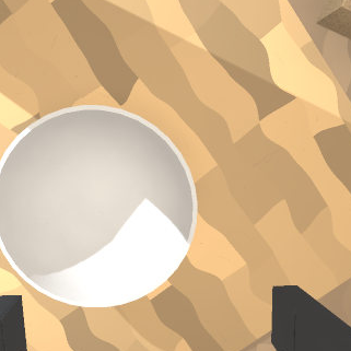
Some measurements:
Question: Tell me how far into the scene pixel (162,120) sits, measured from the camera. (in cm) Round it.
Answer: Approximately 27 cm.

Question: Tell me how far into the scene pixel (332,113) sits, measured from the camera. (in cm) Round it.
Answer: Approximately 28 cm.

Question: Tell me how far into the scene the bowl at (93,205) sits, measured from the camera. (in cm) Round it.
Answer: Approximately 26 cm.

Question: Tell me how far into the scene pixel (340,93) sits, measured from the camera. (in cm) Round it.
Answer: Approximately 28 cm.

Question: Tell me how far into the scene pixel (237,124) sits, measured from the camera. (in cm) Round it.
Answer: Approximately 28 cm.

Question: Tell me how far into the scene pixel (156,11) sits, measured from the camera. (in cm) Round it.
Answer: Approximately 26 cm.

